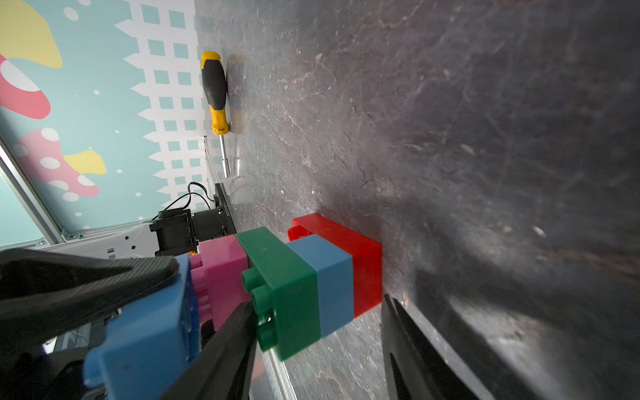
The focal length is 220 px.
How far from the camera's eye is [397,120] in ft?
0.304

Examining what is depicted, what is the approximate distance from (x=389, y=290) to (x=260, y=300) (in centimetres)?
6.4

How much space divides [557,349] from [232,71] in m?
0.354

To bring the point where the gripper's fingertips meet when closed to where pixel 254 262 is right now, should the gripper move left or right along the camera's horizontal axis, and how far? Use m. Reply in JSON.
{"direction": "left", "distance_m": 0.029}

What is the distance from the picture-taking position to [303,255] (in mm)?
106

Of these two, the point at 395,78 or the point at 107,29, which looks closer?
the point at 395,78

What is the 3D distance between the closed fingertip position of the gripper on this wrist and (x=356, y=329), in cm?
6.0

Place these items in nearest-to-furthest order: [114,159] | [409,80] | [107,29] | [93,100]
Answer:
[409,80]
[107,29]
[93,100]
[114,159]

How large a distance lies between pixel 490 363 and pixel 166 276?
0.127m

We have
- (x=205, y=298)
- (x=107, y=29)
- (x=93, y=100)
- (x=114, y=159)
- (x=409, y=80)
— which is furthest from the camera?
(x=114, y=159)

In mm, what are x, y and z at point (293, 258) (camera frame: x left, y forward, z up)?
(10, 104, -28)

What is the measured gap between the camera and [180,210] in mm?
451

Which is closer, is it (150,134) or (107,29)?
(107,29)

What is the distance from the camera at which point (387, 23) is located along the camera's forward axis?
8.9cm

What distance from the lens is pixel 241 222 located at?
1.310 feet

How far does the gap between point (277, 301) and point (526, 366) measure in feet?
0.264

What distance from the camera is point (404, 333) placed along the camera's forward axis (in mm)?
75

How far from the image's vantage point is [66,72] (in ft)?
1.576

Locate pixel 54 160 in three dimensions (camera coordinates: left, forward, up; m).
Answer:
(0.650, 0.557, 0.076)

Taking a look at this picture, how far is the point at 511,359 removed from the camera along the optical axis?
0.071 m

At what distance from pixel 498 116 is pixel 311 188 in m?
0.115

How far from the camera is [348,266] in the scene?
0.101 metres

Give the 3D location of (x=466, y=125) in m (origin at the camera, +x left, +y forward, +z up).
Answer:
(-0.048, 0.071, 0.020)

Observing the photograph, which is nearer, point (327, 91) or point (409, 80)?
point (409, 80)

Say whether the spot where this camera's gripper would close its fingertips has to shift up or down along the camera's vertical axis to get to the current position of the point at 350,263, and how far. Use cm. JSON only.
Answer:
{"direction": "up", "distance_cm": 2.1}

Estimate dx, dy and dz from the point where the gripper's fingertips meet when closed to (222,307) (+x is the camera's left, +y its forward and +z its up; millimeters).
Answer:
(45, 12, -1)
